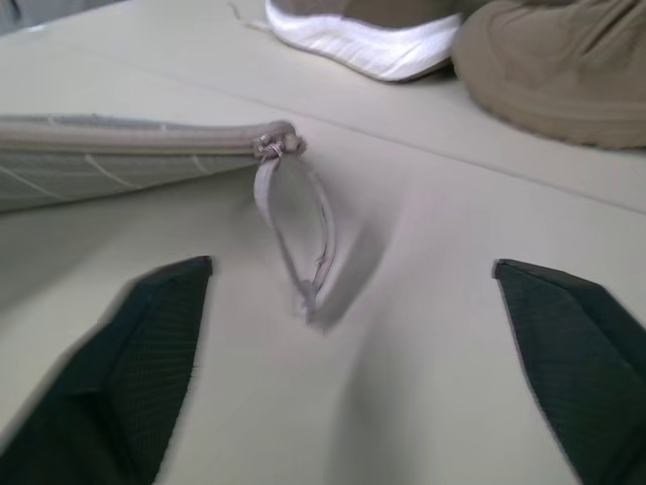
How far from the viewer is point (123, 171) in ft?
0.59

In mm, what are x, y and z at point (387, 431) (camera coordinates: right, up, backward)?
(23, -64, -133)

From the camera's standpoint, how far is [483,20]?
28.4 cm

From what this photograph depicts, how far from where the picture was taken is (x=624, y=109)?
0.753 ft

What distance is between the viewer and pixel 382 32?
323 mm

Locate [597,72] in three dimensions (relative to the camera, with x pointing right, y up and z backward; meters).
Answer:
(0.162, 0.098, -0.230)

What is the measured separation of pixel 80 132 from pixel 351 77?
25.2 cm

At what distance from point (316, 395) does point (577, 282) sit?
0.10 m

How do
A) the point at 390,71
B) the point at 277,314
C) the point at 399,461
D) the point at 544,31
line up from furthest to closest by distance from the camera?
the point at 390,71
the point at 544,31
the point at 277,314
the point at 399,461

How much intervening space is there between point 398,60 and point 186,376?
0.31m

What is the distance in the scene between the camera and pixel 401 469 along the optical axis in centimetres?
12.4

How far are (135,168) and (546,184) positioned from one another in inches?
8.48

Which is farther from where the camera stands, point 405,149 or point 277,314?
point 405,149

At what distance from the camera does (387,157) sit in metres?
0.26

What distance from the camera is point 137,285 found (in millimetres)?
75

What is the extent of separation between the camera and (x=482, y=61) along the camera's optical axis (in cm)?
27.8

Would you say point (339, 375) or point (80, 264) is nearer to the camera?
point (339, 375)

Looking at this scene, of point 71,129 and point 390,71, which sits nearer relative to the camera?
point 71,129

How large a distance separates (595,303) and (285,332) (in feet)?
0.37

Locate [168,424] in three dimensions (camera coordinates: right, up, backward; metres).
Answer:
(-0.027, -0.033, -0.071)

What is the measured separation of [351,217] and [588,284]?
0.470 ft

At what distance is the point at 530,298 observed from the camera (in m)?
0.09

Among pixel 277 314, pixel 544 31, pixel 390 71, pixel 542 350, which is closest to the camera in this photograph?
pixel 542 350
